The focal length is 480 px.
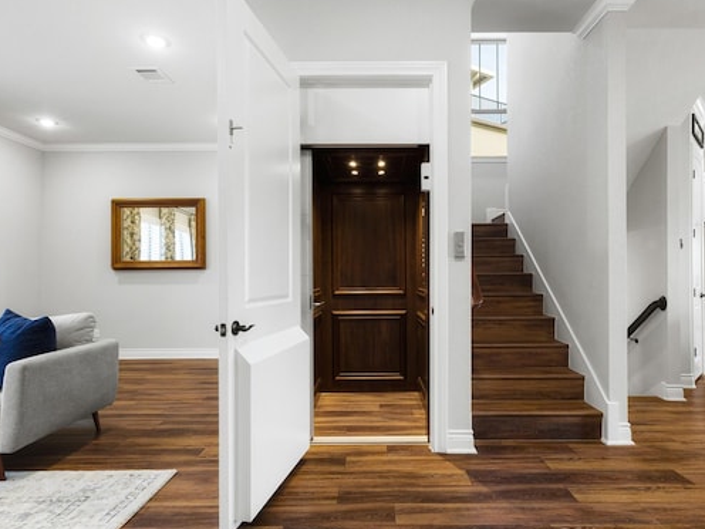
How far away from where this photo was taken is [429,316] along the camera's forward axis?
2971 mm

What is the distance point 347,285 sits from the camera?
4525 mm

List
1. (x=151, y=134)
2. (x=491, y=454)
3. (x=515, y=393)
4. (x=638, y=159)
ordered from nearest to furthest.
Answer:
(x=491, y=454)
(x=515, y=393)
(x=638, y=159)
(x=151, y=134)

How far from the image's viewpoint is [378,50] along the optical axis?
9.52 ft

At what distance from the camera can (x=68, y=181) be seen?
5.96 metres

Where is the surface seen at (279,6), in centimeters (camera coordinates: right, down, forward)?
(-44, -156, 291)

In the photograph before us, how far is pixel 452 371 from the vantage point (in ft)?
9.39

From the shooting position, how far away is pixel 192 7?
3.04 meters

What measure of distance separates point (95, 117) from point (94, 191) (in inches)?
49.1

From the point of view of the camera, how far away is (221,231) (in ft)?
6.38

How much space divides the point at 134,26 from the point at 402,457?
3282mm

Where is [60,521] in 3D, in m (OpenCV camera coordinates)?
(-1.29, 1.14, 2.11)

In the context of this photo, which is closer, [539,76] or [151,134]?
[539,76]

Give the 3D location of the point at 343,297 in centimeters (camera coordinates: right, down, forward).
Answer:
(-9, 32, 451)

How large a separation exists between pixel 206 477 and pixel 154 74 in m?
3.16

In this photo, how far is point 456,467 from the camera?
2.65m

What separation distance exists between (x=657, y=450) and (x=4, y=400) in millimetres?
3737

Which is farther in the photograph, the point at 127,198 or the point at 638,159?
the point at 127,198

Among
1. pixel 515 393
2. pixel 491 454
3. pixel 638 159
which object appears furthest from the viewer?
pixel 638 159

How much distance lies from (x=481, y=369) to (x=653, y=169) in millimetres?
2454

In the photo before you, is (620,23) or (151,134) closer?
(620,23)

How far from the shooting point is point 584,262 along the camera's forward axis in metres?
3.34

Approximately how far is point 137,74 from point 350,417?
3.27 meters
